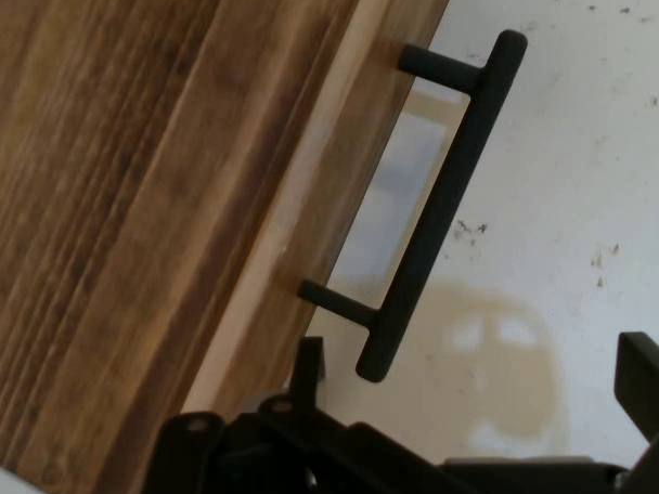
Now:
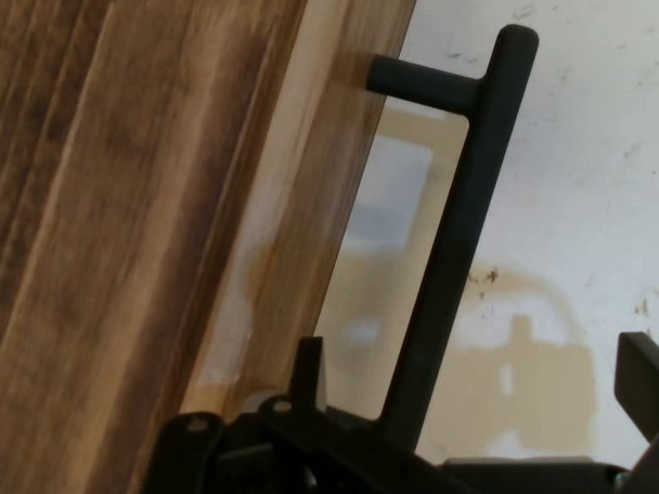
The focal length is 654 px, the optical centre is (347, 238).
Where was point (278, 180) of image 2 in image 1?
[327, 115]
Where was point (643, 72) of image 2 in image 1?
[617, 80]
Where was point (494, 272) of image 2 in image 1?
[484, 225]
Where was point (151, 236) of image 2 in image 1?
[239, 143]
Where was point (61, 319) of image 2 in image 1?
[174, 192]
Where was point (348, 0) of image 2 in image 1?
out of view
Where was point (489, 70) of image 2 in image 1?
[488, 63]
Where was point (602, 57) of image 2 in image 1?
[586, 66]
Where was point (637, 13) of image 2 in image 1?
[618, 34]
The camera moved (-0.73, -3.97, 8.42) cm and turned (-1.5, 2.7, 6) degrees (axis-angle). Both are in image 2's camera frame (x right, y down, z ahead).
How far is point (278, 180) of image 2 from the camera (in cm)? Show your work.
Match in image 1: (327, 115)
Lens distortion: small
With the camera's turn undone = (327, 115) rotated by (1.5, -2.7, -6) degrees = (282, 101)
Disparity in y = 101 − 180 = -79 px
Pixels from centre = 101 − 238 = -137 px
Depth = (focal length × move down − pixels from centre × move ahead) / disparity = (654 × (-3.97) − (-137) × 8.42) / (-79) = (-2596.38 − (-1153.54)) / (-79) = -1442.84 / (-79) = 18.3 cm
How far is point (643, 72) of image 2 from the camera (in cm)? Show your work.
Match in image 1: (617, 80)
Lens distortion: small
With the camera's turn undone = (617, 80) rotated by (1.5, -2.7, -6) degrees = (565, 39)
Disparity in x = 565 − 643 = -78 px
Pixels from centre = 565 − 347 = 218 px
Depth = (focal length × move right − pixels from centre × move ahead) / disparity = (654 × (-0.73) − 218 × 8.42) / (-78) = (-477.42 − 1835.56) / (-78) = -2312.98 / (-78) = 29.7 cm
